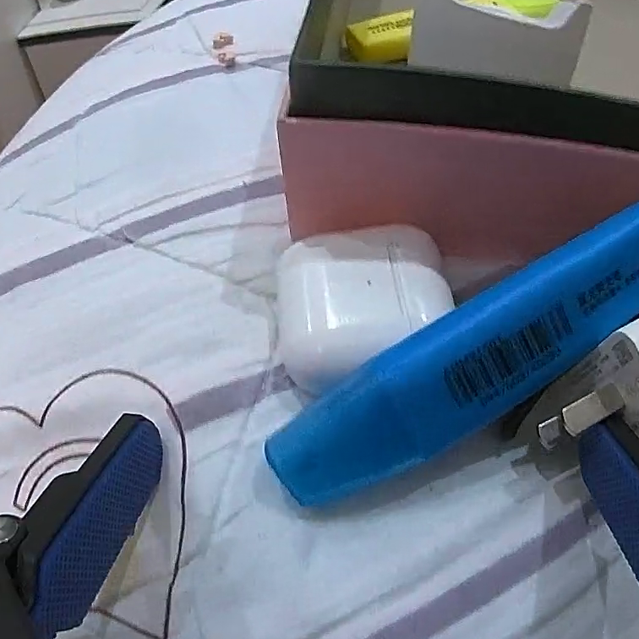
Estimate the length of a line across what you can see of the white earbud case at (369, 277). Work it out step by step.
Physical size ≈ 4.6 cm
Opposite edges: (277, 336), (432, 239)
Size in the image = √((432 − 277)² + (336 − 239)²) = 183 px
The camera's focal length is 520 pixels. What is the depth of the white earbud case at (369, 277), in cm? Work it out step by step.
Distance = focal length × physical size / size in the image = 520 × 4.6 / 183 = 13.1 cm
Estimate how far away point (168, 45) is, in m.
0.204
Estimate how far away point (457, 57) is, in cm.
13.9
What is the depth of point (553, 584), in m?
0.097
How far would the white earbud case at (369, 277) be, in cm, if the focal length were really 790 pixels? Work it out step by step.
Distance = focal length × physical size / size in the image = 790 × 4.6 / 183 = 19.9 cm
